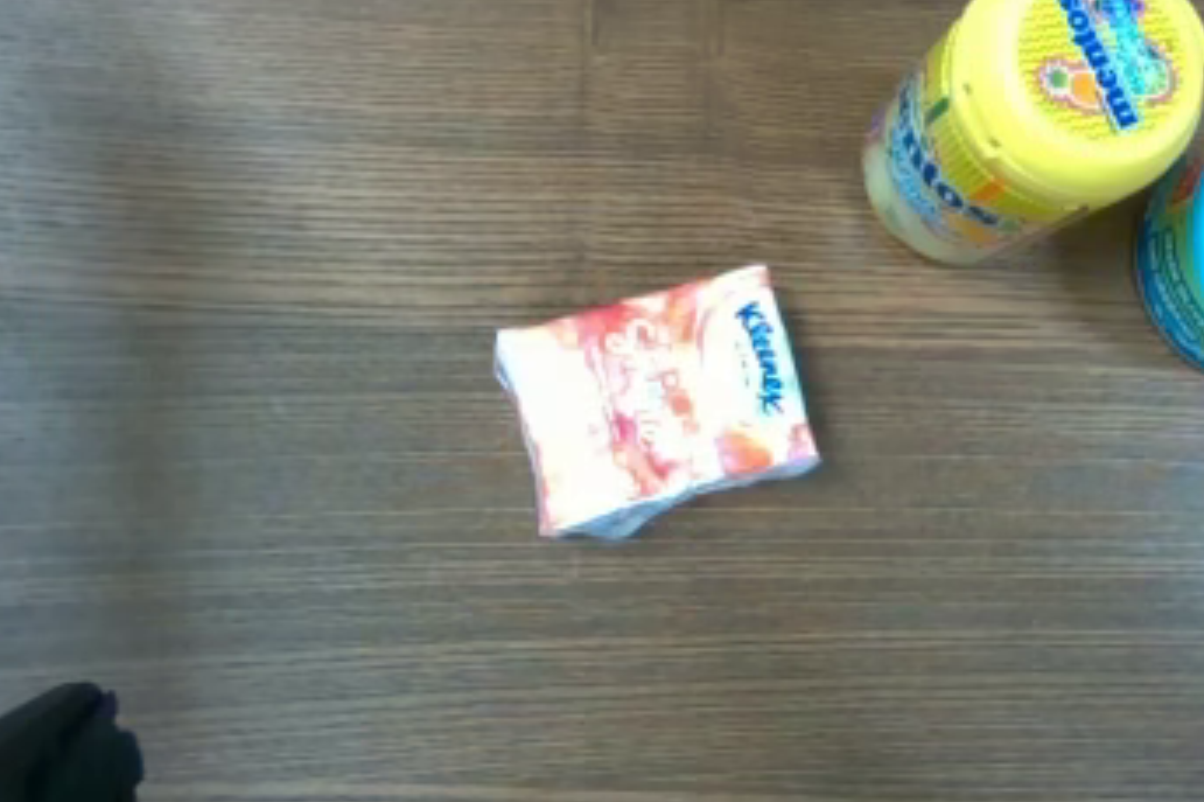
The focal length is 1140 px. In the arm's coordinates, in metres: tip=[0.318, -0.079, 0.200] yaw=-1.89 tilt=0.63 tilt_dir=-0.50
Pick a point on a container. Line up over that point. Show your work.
Container: at (1034, 124)
Going straight down, the gripper lands at: (586, 599)
Gap right in the image ~ 0.088 m
Gap up in the image ~ 0.104 m
Image right, in the arm's axes = (cos(yaw), sin(yaw)) = (cos(-1.89), sin(-1.89)) = (-0.314, -0.949)
Image up, in the arm's axes = (-sin(yaw), cos(yaw)) = (0.949, -0.314)
Move = gap right * image right + gap up * image up = 0.088 * (-0.314, -0.949) + 0.104 * (0.949, -0.314) = (0.071, -0.116) m
Target = tip + move = (0.318, -0.079) + (0.071, -0.116) = (0.389, -0.195) m
Distance to move = sqrt(0.071**2 + (-0.116)**2) = 0.136 m
Lined up before moving (within 0.02 m)? 0.136 >= 0.02, so no
